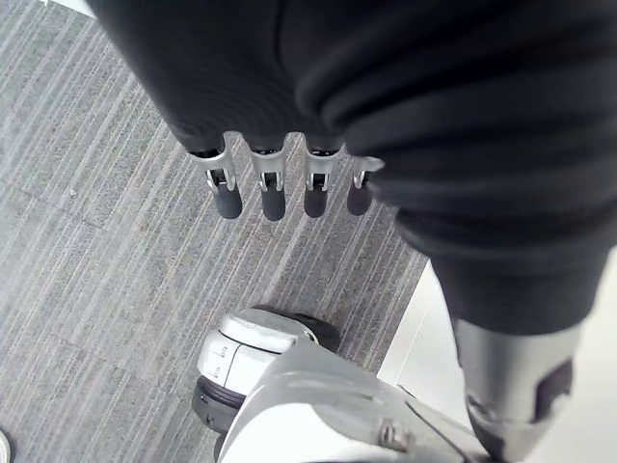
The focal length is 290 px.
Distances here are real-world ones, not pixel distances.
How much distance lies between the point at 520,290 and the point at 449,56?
0.05 meters

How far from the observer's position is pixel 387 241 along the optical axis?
0.55 metres

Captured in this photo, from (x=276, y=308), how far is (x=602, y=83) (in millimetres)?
530

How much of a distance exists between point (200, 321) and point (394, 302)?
1.188 feet

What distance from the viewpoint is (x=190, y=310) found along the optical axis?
1.761 ft

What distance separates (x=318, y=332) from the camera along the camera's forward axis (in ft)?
1.71

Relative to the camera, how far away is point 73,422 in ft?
1.75

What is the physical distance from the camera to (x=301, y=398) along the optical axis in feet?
0.39

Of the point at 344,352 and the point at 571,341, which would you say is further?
the point at 344,352

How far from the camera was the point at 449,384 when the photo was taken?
349mm

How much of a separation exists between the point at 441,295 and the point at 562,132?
0.46 meters

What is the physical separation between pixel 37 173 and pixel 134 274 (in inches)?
10.72

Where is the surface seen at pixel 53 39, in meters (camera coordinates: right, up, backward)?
(-0.525, 0.398, -0.565)

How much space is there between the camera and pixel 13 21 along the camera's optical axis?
22.35 inches

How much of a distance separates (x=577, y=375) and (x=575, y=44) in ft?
0.79

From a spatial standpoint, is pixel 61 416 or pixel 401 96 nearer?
pixel 401 96

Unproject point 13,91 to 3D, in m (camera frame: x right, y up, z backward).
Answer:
(-0.599, 0.293, -0.559)

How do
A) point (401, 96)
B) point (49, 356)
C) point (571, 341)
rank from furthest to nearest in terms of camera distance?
point (49, 356), point (571, 341), point (401, 96)

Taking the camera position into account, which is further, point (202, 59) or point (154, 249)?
point (154, 249)

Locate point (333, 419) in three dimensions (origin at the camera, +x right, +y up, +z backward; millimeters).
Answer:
(5, -65, -106)

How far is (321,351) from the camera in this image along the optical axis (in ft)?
0.61

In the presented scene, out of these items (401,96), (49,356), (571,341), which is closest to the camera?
(401,96)

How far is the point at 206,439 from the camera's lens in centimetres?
53.4
